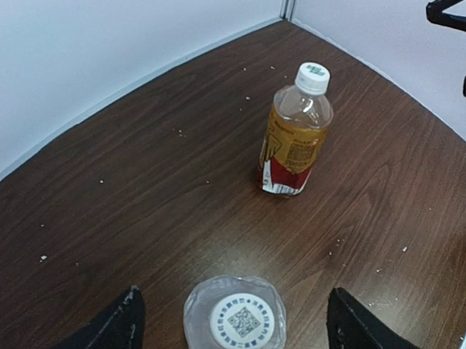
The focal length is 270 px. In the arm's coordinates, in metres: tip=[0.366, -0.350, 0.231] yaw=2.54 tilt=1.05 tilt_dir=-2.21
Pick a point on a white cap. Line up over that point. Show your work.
White cap: at (312, 79)
Going straight down, the gripper lands at: (224, 323)
Offset right in the image ≈ 0.071 m
Offset up in the image ≈ 0.183 m
Image right, in the arm's axes = (cos(yaw), sin(yaw)) = (cos(2.54), sin(2.54)) = (-0.824, 0.566)
Image up, in the arm's axes = (-sin(yaw), cos(yaw)) = (-0.566, -0.824)
Move = offset right * image right + offset up * image up = 0.071 * (-0.824, 0.566) + 0.183 * (-0.566, -0.824) = (-0.162, -0.111) m
Target = tip + move = (0.366, -0.350) + (-0.162, -0.111) = (0.204, -0.461) m
Distance to move = sqrt((-0.162)^2 + (-0.111)^2) = 0.196 m
Lined up before moving (within 0.02 m)? 0.196 >= 0.02, so no
